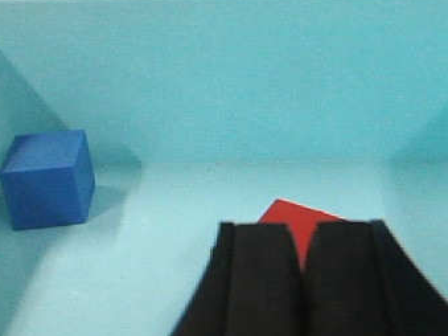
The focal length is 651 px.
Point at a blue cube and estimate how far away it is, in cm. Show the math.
Position in the image: (48, 179)
Edge pixels: (0, 185), (94, 174)
Size in the image = √((94 - 0)² + (185 - 174)²) = 95 px
Physical size ≈ 4.5 cm
Depth = focal length · physical size / size in the image = 651 · 4.5 / 95 = 30.8 cm
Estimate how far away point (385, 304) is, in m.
0.087
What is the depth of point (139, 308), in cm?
27.6
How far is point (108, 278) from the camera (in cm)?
29.0
